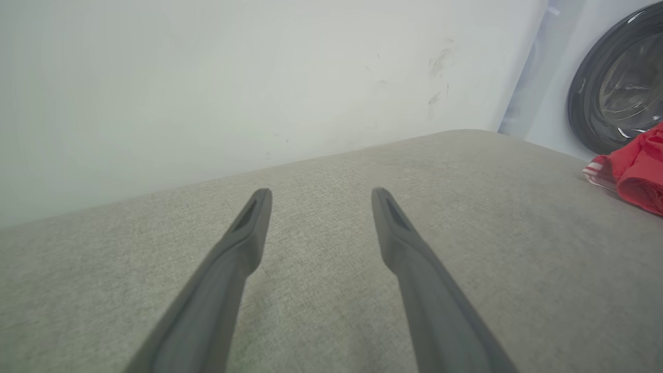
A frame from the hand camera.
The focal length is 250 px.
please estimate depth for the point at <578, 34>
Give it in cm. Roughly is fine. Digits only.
61

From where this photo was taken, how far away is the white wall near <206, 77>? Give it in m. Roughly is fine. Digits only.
0.37

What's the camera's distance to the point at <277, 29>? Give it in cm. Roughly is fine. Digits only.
39

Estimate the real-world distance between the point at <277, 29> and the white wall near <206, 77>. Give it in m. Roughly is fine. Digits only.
0.13

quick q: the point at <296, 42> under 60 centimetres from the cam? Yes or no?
Yes

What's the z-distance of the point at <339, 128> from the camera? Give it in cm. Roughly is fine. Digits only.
53

